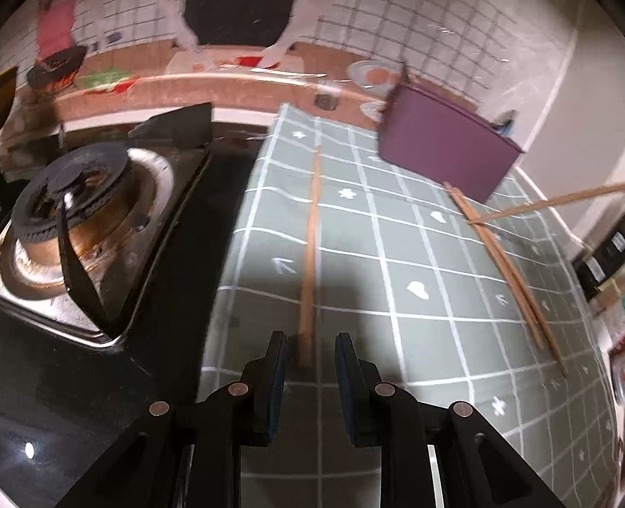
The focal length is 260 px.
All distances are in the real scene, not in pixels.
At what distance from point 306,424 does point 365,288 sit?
9.3cm

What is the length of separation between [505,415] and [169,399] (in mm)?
205

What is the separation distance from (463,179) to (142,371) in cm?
37.8

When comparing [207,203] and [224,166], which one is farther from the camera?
[224,166]

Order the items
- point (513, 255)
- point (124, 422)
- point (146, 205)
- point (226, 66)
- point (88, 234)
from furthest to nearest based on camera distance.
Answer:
point (226, 66) > point (513, 255) > point (146, 205) > point (88, 234) > point (124, 422)

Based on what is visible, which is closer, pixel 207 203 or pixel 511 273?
pixel 207 203

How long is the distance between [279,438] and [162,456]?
63mm

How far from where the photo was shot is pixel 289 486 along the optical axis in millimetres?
79

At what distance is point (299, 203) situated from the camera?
0.204 metres

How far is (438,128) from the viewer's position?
25.6 centimetres

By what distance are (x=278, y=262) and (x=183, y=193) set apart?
0.093 meters

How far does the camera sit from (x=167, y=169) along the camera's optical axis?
19.2 cm

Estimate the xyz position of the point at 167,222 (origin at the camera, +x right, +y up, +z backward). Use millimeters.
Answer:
(-97, 23, -155)

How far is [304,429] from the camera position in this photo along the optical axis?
3.93 inches

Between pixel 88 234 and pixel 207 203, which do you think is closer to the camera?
pixel 88 234

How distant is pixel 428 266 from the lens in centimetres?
19.5

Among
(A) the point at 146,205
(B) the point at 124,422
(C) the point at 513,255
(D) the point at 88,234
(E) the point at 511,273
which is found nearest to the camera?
(B) the point at 124,422

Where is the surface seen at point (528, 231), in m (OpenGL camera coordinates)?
(0.335, 0.042, -0.303)

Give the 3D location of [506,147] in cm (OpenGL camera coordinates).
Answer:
(24.3, 13.9, -24.2)

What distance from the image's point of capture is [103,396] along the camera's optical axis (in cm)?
8.1

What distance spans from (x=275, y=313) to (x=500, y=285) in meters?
0.213

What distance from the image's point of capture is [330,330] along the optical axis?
0.140 m

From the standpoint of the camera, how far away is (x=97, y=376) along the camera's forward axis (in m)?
0.086
